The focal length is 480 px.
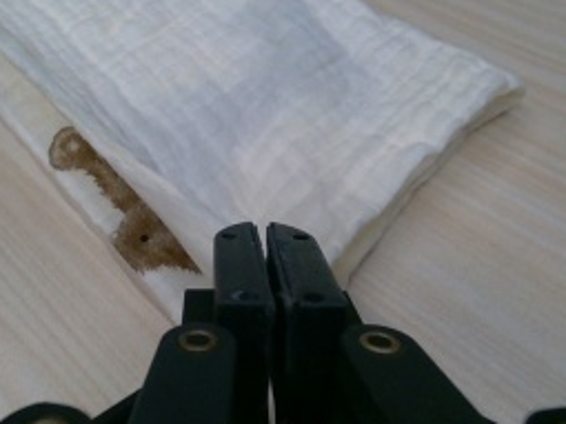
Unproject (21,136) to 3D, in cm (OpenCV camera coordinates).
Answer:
(-9.6, -2.8, 16.6)

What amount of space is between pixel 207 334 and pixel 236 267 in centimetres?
1.7

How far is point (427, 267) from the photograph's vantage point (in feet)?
0.47

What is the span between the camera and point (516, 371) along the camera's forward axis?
129 mm

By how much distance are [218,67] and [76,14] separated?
7.4cm

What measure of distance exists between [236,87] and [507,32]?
108 mm

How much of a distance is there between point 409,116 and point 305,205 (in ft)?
0.17

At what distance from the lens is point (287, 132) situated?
16.8cm

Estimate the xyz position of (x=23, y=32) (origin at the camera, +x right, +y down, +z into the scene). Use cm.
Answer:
(-11.2, -7.8, 19.5)

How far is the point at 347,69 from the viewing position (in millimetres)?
185

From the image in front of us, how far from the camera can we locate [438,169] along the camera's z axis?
162mm

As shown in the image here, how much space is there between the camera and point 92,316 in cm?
13.1

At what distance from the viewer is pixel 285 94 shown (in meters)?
0.18

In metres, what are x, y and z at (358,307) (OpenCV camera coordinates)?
(0.020, 0.026, 0.136)

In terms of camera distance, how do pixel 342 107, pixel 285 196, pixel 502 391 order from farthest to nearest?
pixel 342 107 → pixel 285 196 → pixel 502 391

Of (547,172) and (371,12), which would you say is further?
(371,12)

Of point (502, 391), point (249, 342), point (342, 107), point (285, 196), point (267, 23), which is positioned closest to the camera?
point (249, 342)

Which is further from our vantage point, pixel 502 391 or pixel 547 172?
pixel 547 172

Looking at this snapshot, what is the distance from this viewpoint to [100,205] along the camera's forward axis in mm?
150

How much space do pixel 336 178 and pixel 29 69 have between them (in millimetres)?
130

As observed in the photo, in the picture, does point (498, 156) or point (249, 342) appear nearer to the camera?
point (249, 342)

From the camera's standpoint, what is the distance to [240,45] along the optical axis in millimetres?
192
